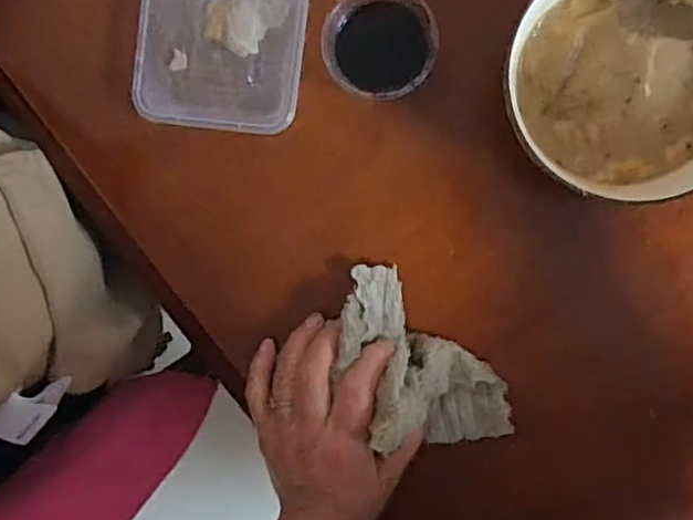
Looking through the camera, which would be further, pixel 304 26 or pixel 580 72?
pixel 304 26

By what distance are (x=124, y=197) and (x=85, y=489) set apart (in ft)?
0.663

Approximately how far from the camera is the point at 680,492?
448mm

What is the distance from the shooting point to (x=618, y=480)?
45.8 centimetres

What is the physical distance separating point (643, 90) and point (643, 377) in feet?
0.633

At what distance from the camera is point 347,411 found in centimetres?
40.8

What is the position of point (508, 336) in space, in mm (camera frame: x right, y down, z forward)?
(112, 52, 466)

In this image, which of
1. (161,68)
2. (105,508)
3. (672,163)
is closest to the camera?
(672,163)

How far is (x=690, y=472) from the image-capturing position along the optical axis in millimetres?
446

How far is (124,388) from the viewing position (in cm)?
56.7

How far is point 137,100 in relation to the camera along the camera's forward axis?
1.369 feet

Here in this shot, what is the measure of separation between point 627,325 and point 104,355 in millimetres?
378

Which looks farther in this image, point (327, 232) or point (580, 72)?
point (327, 232)

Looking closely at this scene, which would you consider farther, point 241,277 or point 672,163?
point 241,277

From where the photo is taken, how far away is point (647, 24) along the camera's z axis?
36.3cm

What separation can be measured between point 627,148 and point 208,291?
0.282 m

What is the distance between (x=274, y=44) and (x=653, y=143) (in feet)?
0.781

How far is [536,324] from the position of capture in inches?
18.27

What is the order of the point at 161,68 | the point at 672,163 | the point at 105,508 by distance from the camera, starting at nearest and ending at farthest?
the point at 672,163, the point at 161,68, the point at 105,508

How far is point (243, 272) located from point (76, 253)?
12.1cm

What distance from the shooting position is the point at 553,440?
1.530 ft

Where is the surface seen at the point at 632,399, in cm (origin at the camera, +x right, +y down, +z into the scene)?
(19.1, 9.3, 45.3)

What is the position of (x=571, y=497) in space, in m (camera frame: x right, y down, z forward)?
(0.153, 0.159, 0.464)
